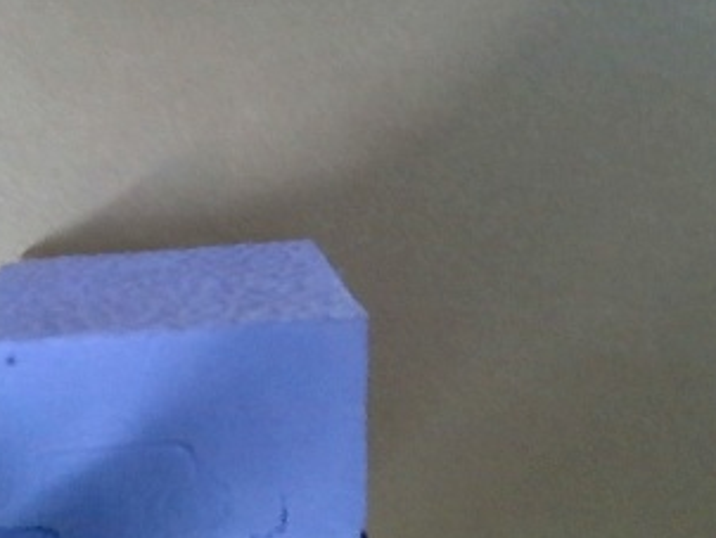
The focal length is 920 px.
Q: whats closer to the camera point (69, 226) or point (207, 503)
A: Point (207, 503).
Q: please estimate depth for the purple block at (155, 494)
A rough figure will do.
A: 5 in.
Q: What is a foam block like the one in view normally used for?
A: Foam blocks like this are normally used for stacking, building or play.
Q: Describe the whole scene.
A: A blue-purple block with a textured top and a smoother front, which has a few dark marks, is at the lower left and runs out of the frame. Around it is a plain tan or brownish surface with nothing else on it. A broad shadow darkens much of the surface, while the upper left is lighter.
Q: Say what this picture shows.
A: A blue-purple block with a rough top sits on a plain tan surface, partly cut off by the edge of the picture.
